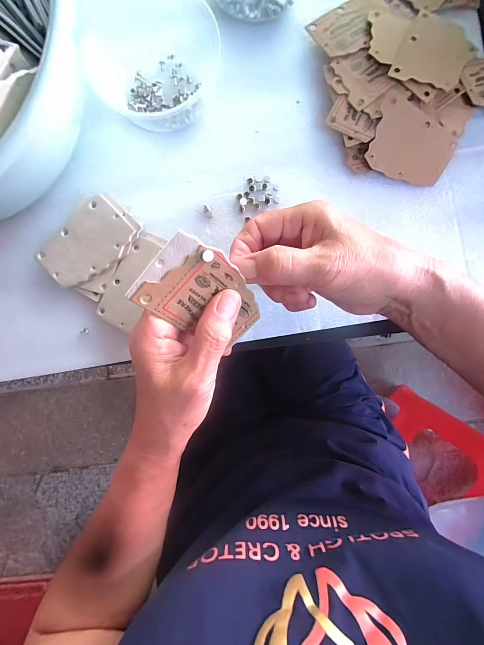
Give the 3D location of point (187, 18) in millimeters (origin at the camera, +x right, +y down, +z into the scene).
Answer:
(-51, -287, 277)

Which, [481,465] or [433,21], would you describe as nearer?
[433,21]

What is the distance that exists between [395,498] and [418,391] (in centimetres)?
78.1

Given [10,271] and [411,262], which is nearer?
[411,262]

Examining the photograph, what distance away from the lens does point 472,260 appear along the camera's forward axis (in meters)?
0.266

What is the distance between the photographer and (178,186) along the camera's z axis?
0.282m

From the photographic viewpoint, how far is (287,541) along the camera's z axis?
22.3 cm

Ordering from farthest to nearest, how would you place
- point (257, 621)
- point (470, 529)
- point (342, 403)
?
point (470, 529)
point (342, 403)
point (257, 621)

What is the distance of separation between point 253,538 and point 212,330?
166 mm

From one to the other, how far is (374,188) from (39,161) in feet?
0.929

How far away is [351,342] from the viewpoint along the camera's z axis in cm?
106.2

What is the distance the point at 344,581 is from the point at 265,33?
0.448 meters

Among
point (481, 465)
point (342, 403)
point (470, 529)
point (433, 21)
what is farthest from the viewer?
point (481, 465)

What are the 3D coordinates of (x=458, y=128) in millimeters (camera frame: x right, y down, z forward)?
(196, -176, 266)

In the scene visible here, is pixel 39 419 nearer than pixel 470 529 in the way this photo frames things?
No

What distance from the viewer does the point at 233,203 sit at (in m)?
0.276

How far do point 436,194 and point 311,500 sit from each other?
0.306 metres

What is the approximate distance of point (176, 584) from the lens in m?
0.196

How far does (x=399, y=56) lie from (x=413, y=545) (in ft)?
1.265

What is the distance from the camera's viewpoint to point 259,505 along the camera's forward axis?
0.259m

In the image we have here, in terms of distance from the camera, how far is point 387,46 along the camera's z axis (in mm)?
254

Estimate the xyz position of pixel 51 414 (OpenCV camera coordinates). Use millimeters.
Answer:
(-679, 328, 1043)

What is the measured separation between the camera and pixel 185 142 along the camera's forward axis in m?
0.279
